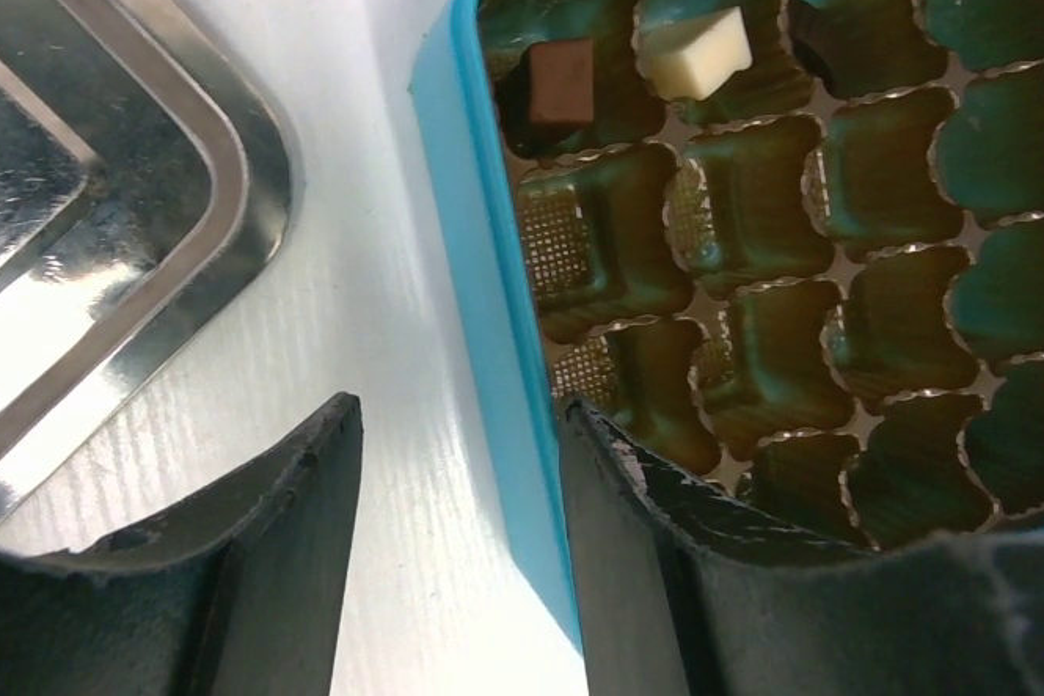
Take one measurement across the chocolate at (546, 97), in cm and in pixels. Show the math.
True size: about 2.4 cm
Edge pixels: (542, 43), (550, 145)
Size in pixels = sqrt((550 - 542)^2 + (145 - 43)^2) = 102 px
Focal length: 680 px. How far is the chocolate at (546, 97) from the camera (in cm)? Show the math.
Depth = focal length * true size / size in pixels = 680 * 2.4 / 102 = 16.0 cm
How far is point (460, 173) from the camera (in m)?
0.157
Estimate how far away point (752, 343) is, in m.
0.189
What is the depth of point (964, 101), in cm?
18.8
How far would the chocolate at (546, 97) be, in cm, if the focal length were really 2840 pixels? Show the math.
Depth = focal length * true size / size in pixels = 2840 * 2.4 / 102 = 66.8 cm
